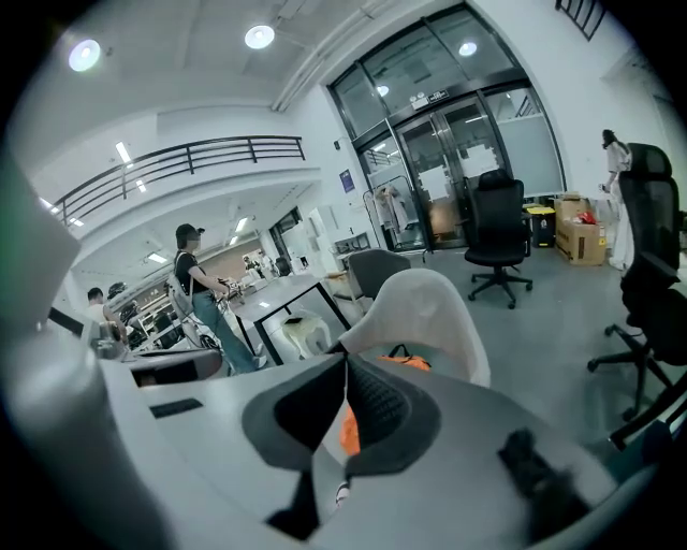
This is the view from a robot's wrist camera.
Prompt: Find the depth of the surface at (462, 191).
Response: 221.5cm

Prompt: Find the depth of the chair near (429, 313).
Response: 48.0cm

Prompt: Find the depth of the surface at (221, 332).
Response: 129.6cm

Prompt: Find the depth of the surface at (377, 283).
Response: 114.1cm

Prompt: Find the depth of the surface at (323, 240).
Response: 390.9cm

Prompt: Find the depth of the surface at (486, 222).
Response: 129.6cm

